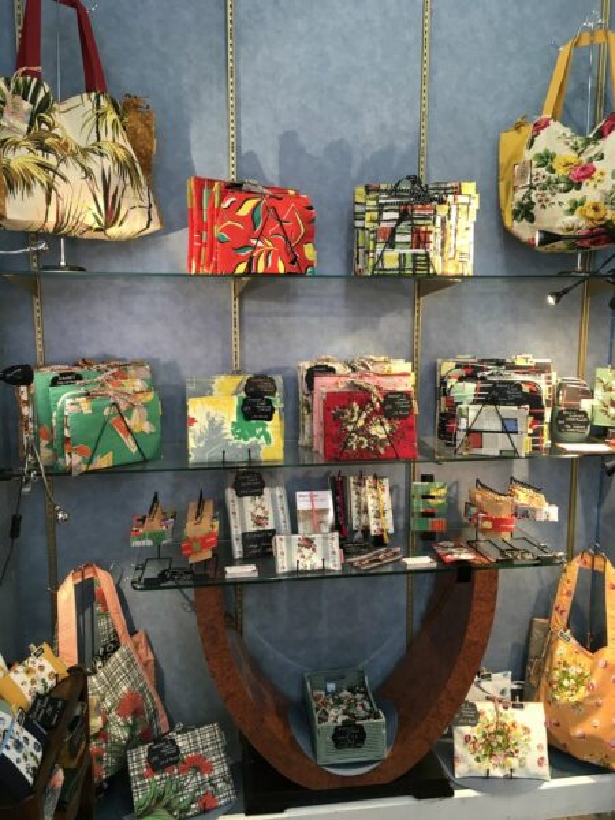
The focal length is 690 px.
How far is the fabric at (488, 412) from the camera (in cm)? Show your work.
Endpoints: (435, 406), (554, 406)
Physical size ~ 34.6 cm
Size in pixels = 554 - 435 = 119 px
Distance = focal length * physical size / size in pixels = 690 * 34.6 / 119 = 200.6 cm
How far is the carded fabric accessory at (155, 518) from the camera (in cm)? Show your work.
Endpoints: (155, 492), (155, 547)
Physical size ~ 16.5 cm
Size in pixels = 547 - 492 = 55 px
Distance = focal length * physical size / size in pixels = 690 * 16.5 / 55 = 207.0 cm
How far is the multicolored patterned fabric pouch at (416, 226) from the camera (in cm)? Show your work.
Endpoints: (352, 226), (475, 226)
Physical size ~ 33.4 cm
Size in pixels = 475 - 352 = 123 px
Distance = focal length * physical size / size in pixels = 690 * 33.4 / 123 = 187.4 cm
